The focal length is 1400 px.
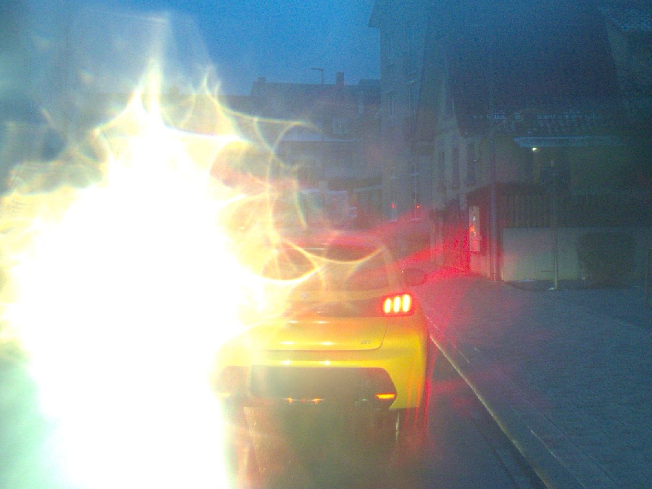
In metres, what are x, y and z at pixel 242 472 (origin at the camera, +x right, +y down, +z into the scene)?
(-0.52, 1.40, 8.67)

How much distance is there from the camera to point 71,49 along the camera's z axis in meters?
37.4

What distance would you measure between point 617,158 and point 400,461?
115ft

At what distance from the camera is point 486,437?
9.40 meters

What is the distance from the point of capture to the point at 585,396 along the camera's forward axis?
38.0 feet

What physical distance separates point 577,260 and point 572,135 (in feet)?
38.2

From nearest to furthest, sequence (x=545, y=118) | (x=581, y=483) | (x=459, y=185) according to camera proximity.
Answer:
(x=581, y=483) < (x=545, y=118) < (x=459, y=185)

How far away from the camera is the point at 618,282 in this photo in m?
26.5

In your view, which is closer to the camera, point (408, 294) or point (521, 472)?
point (521, 472)

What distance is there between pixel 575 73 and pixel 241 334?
3622 centimetres

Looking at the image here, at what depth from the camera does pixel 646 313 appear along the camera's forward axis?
19.1 m

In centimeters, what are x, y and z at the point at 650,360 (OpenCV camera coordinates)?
(318, 112, 1369)

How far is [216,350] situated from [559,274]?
22.5 meters

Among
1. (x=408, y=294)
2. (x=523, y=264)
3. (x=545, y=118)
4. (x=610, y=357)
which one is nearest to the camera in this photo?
(x=408, y=294)

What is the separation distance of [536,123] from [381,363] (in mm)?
34137

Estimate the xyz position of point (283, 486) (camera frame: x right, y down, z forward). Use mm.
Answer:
(-262, 1487, 8632)

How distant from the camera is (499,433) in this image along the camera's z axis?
989cm

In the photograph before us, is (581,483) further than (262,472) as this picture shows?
No

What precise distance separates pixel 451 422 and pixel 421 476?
1.30 feet

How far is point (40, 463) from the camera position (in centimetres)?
846

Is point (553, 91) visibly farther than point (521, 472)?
Yes

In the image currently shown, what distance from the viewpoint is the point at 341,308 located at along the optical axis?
347 inches

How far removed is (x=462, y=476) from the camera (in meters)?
8.38
